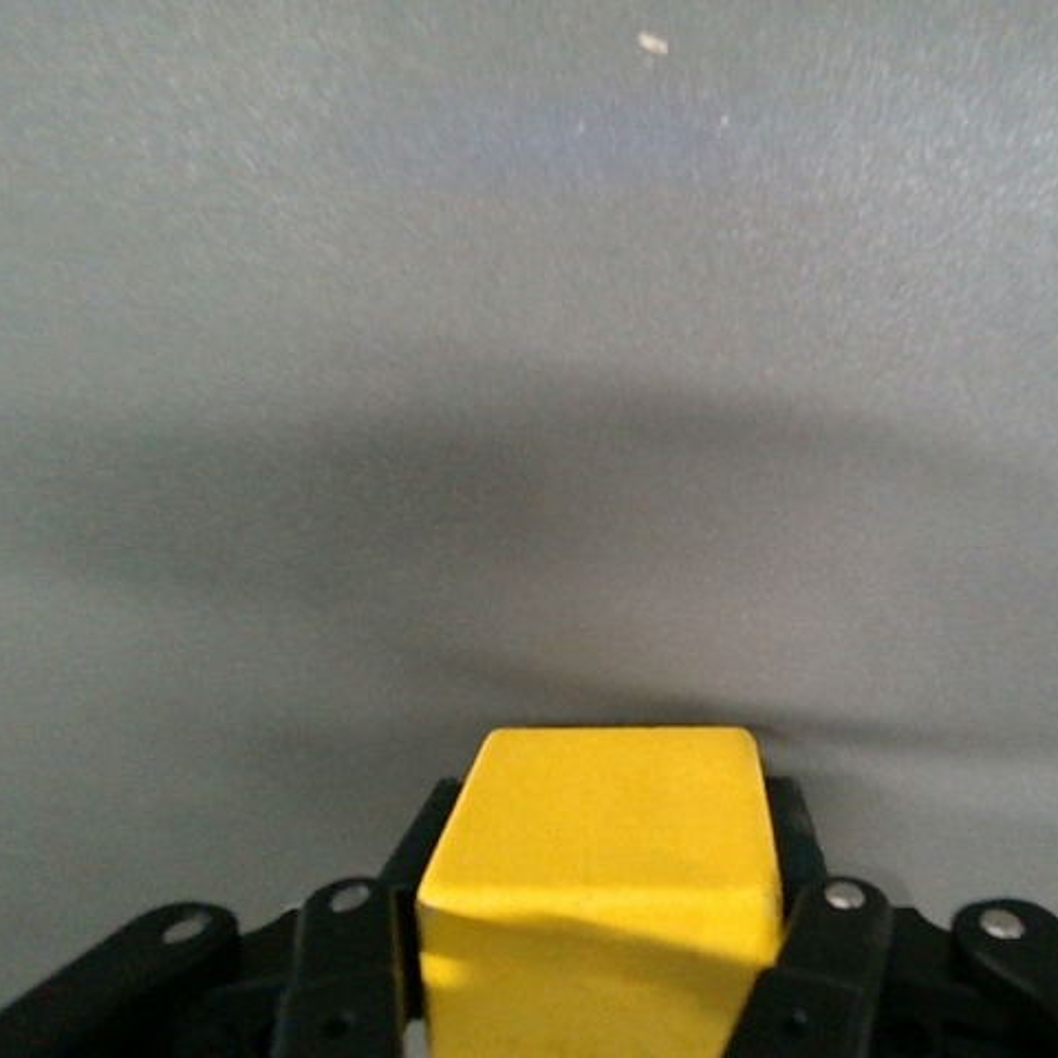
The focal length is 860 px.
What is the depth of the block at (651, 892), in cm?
11.1
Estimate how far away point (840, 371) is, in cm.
15.0
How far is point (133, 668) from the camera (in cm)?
16.6
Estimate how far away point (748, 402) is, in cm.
15.2
